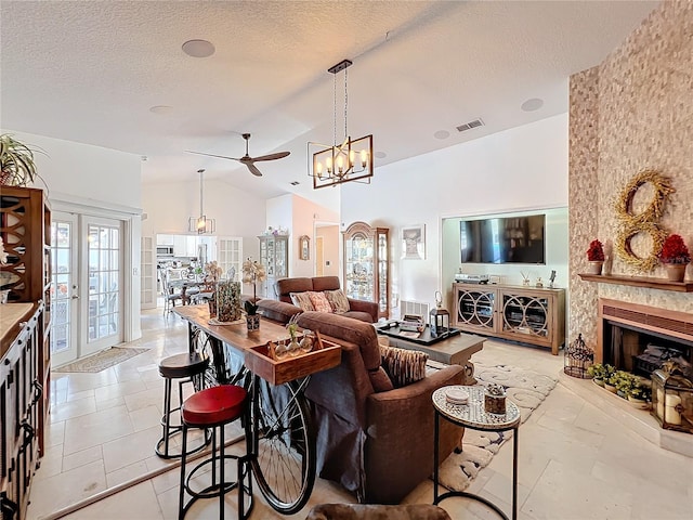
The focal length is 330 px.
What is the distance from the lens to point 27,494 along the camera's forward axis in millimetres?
1890

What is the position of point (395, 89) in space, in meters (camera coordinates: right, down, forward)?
(0.58, -2.00, 3.87)

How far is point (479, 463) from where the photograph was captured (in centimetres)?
229

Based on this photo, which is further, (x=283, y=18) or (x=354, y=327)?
(x=283, y=18)

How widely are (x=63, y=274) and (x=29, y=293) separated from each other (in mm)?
2623

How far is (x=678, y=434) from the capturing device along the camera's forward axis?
7.91 feet

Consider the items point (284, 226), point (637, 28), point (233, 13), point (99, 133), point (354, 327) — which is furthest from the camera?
point (284, 226)

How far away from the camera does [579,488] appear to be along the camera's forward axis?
2.05 meters

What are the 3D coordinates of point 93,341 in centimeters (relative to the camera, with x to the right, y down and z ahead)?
(-362, 117, 471)

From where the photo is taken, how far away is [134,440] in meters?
2.57

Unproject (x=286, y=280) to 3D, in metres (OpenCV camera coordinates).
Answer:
(-0.96, 0.32, 5.26)

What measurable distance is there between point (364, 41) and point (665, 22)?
7.99 ft

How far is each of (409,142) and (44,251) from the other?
4821 millimetres

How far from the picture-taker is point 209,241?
981cm

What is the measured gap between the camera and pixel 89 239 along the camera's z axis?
4.63 metres

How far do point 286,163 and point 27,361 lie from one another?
19.0ft

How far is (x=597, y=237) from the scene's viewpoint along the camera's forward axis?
358 centimetres

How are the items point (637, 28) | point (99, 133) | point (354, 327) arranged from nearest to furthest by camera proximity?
point (354, 327), point (637, 28), point (99, 133)

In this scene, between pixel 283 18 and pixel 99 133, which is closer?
pixel 283 18

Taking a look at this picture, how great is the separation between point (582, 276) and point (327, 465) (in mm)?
3160

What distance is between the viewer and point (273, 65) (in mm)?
3197

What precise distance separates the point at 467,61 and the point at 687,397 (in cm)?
339
